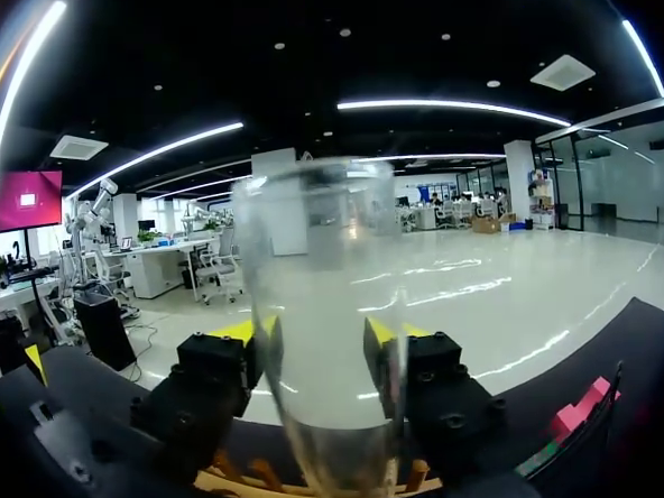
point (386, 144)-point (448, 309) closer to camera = Point (448, 309)
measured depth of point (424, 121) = 4.04 meters
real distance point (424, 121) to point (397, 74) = 1.87 meters
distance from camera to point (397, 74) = 2.47 meters
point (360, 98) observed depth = 3.07 meters
